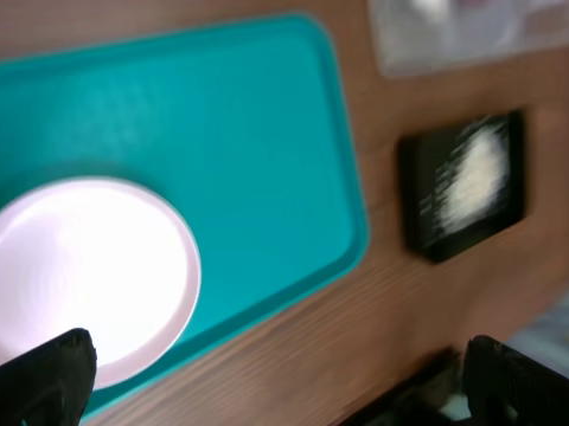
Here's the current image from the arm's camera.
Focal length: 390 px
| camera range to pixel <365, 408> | 55.9 centimeters |
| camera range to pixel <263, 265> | 43.6 centimeters |
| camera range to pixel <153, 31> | 34.5 centimeters |
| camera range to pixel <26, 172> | 30.6 centimeters |
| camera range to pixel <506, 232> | 69.9 centimeters |
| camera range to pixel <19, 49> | 29.6 centimeters |
